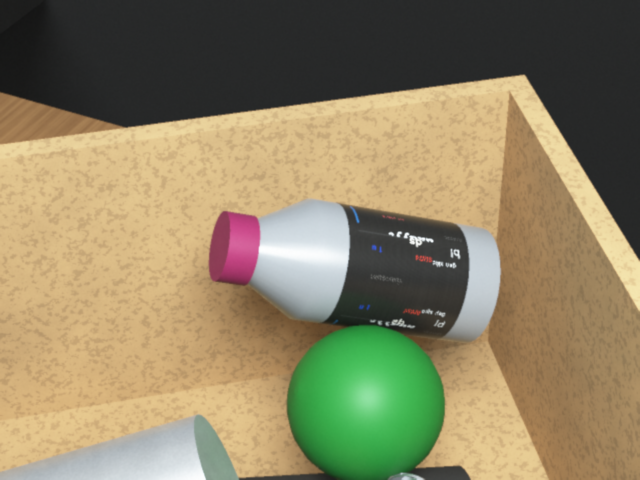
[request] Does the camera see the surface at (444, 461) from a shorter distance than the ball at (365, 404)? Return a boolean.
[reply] false
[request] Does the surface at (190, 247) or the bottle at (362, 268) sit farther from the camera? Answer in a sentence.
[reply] Between the bottle at (362, 268) and the surface at (190, 247), the one that lies farther from the camera is the surface at (190, 247).
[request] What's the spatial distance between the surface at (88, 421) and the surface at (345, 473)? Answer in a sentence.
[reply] As the crow flies, the surface at (88, 421) to the surface at (345, 473) is 20.7 cm.
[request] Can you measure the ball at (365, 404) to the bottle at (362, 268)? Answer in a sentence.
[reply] The distance of the ball at (365, 404) from the bottle at (362, 268) is about 5.8 cm.
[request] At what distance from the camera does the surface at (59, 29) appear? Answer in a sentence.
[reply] Relative to the camera, the surface at (59, 29) sits at a depth of 236.4 cm.
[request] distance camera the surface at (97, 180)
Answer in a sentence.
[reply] Measured from the camera, the surface at (97, 180) is 59.2 cm away.
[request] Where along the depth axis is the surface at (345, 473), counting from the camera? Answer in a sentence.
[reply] The surface at (345, 473) lies at roughly 51.6 cm from the camera.
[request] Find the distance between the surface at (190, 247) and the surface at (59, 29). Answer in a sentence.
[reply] A string stretched from the surface at (190, 247) to the surface at (59, 29) would measure 182.9 cm.
